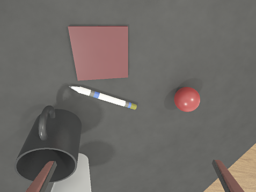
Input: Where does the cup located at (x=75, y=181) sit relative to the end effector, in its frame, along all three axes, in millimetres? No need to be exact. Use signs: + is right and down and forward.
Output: (-122, 230, 123)
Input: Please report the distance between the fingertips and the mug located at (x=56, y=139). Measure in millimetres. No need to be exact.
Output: 201
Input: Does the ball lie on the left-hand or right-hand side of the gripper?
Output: right
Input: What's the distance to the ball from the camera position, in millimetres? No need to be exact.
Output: 313
